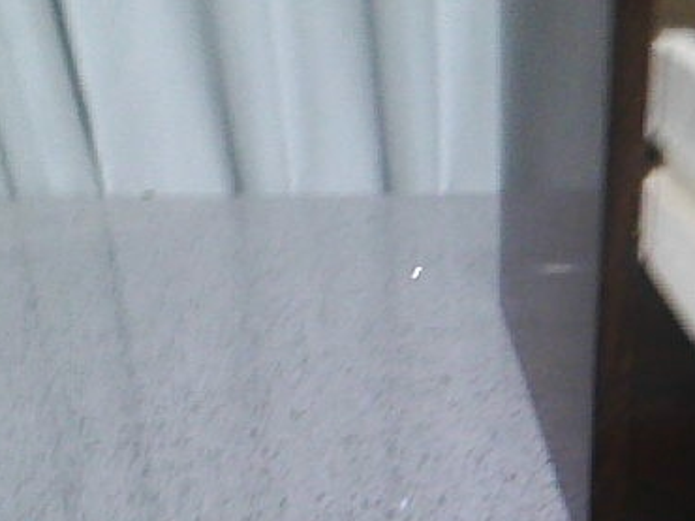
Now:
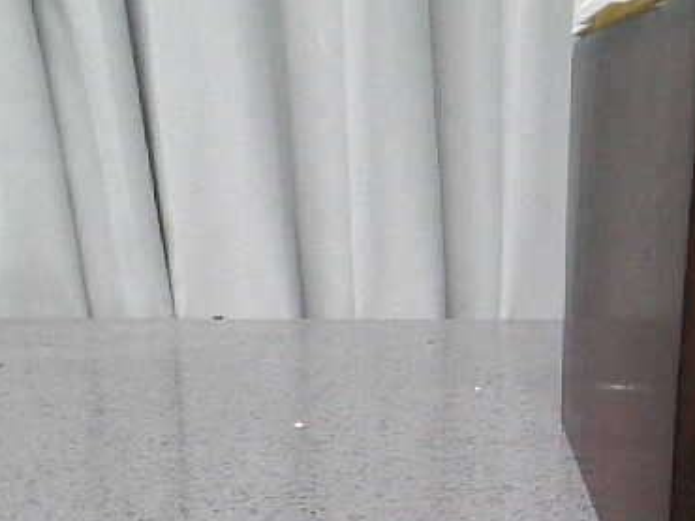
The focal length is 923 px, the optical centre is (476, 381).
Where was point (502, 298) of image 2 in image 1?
[440, 170]
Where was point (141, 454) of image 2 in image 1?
[78, 348]
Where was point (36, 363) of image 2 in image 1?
out of view
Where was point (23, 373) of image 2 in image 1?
out of view
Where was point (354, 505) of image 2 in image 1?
[295, 399]
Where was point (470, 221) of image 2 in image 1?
[407, 88]
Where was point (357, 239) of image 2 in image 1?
[290, 109]
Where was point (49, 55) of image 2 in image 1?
out of view
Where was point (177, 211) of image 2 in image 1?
[97, 80]
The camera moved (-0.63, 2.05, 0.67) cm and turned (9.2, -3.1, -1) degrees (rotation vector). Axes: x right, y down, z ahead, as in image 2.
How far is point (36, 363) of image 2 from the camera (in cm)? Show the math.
Same point in image 1: out of view, so can't triangulate
Depth ≈ 64.7 cm
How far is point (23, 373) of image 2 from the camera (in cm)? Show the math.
Same point in image 1: out of view, so can't triangulate
Depth ≈ 62.3 cm
